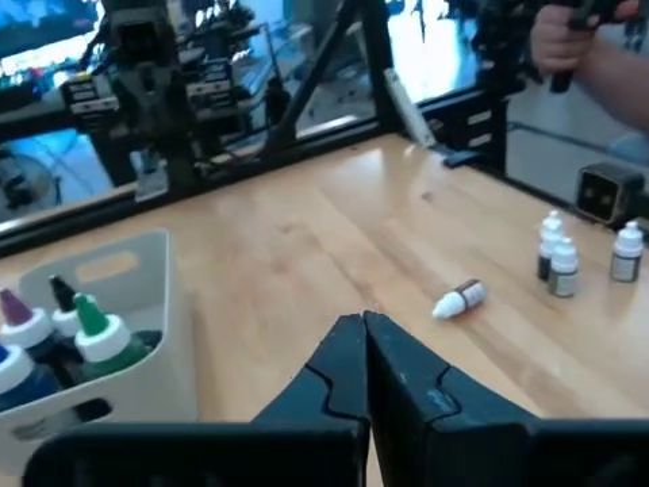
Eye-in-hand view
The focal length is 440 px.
Query: Please tell me the depth of the spot at (353,252) as seen from the camera.
A. 237 mm
B. 1765 mm
C. 462 mm
D. 903 mm
Result: C.
Query: Looking at this photo, what's the depth of the spot at (549,267)?
A. 755 mm
B. 1656 mm
C. 344 mm
Result: C.
Query: From this vantage point, how far off is the spot at (141,361)?
A. 251 mm
B. 417 mm
Result: A.
Query: how far away is the spot at (33,402) from the camera in this shot
A. 1026 mm
B. 125 mm
C. 508 mm
D. 251 mm
Result: D.
Query: How far away does the spot at (625,355) sit from the point where this was shot?
A. 1291 mm
B. 607 mm
C. 286 mm
D. 2743 mm
Result: C.
